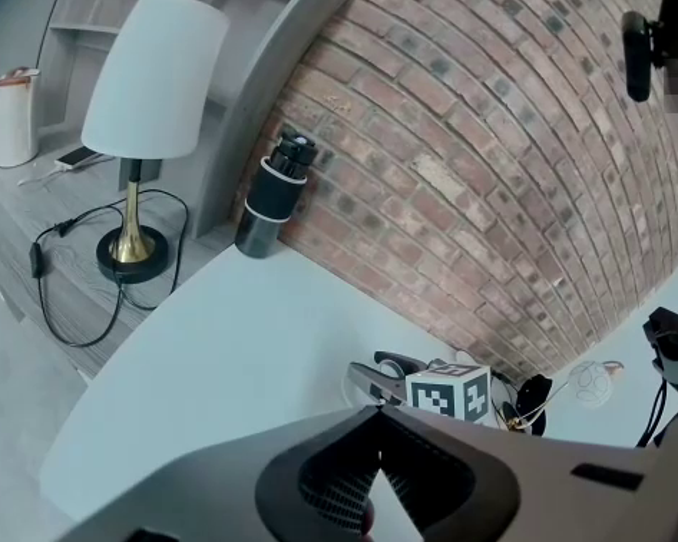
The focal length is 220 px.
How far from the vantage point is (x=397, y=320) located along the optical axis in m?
0.59

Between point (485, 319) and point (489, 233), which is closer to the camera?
point (489, 233)

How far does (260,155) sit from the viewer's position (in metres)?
0.47

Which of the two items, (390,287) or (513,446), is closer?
(513,446)

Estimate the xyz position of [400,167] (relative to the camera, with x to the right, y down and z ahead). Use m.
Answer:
(0.123, -0.223, 0.430)

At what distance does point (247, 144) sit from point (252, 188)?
0.12 metres

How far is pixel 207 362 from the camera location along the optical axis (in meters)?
0.27

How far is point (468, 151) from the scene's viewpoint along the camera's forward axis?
1.247 ft

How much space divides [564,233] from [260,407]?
767 mm

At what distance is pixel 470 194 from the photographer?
41.9 centimetres

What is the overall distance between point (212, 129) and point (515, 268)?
744 mm

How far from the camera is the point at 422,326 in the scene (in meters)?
0.62

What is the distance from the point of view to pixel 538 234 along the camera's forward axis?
0.41 metres

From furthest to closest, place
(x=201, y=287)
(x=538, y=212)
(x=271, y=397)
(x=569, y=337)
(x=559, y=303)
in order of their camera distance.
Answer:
1. (x=569, y=337)
2. (x=559, y=303)
3. (x=538, y=212)
4. (x=201, y=287)
5. (x=271, y=397)

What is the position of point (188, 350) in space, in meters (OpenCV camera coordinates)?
(-0.213, 0.102, 0.266)

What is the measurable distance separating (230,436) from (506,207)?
661 millimetres

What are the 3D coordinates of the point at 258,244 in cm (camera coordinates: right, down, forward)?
(-16.5, -5.6, 44.8)

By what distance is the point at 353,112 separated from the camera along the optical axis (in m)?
0.40

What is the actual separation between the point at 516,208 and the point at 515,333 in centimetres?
44.2

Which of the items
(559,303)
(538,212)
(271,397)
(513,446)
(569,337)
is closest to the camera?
(513,446)

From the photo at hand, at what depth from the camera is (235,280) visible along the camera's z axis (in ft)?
1.32

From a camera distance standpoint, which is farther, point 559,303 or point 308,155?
point 559,303

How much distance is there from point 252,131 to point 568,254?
83.8 cm
